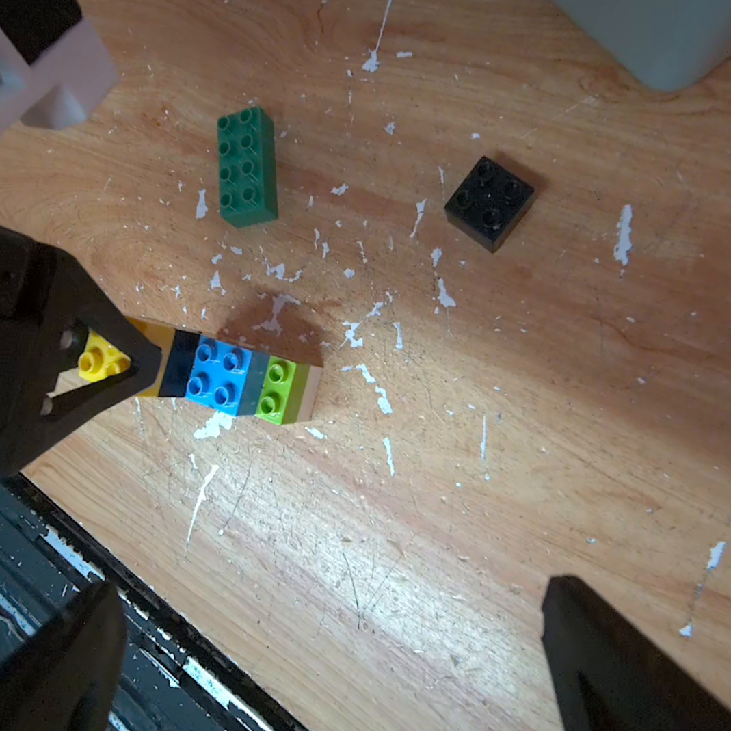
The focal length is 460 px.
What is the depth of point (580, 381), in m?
0.227
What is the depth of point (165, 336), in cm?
22.2
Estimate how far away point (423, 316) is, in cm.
25.7
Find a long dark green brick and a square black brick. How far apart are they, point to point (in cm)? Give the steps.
Long dark green brick: at (247, 166), depth: about 28.5 cm
Square black brick: at (487, 203), depth: about 23.2 cm
Gap in the image plane: about 13.6 cm
Depth gap = 28.5 - 23.2 = 5.3 cm
Straight-line distance = sqrt(gap in the image plane^2 + depth gap^2) = sqrt(13.6^2 + 5.3^2) = 14.6 cm
